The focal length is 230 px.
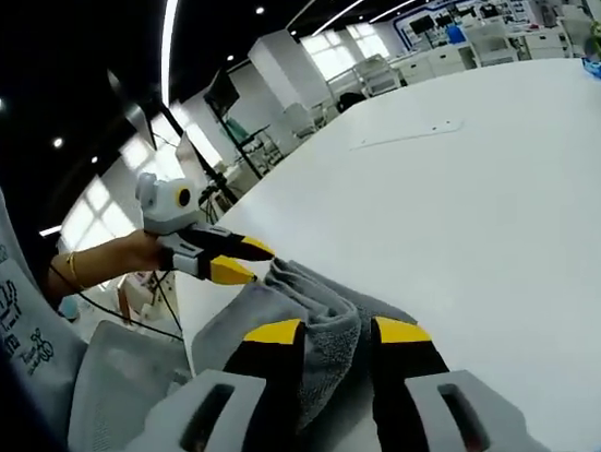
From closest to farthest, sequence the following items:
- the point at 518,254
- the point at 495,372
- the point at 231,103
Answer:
the point at 495,372
the point at 518,254
the point at 231,103

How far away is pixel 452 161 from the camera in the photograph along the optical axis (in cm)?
26.7

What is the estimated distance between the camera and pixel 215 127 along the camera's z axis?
15.078ft

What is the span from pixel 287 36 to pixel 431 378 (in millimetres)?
5486

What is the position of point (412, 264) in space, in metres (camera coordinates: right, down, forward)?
(0.105, 0.038, 0.198)

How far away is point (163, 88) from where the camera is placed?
9.302 ft

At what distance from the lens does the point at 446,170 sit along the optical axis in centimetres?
26.1

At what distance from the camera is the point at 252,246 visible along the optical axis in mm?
288

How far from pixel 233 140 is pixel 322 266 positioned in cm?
199.0

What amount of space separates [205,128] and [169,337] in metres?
5.138

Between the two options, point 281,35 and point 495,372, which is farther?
point 281,35

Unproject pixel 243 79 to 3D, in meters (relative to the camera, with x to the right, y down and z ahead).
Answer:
(-1.459, -3.440, 4.571)

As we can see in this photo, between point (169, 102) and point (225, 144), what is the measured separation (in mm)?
1727

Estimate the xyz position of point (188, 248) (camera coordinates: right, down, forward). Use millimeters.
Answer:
(-132, 27, 247)

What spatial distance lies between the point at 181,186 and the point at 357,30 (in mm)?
7760

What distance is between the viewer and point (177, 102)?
410.8 centimetres

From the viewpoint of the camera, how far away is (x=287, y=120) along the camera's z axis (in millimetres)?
3585

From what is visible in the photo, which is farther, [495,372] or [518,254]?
[518,254]

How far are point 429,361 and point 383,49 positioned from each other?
318.91 inches

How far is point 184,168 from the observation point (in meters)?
1.040

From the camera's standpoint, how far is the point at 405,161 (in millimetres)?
350

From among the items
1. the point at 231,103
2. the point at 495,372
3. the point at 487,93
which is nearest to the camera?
the point at 495,372

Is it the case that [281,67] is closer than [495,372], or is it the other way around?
[495,372]
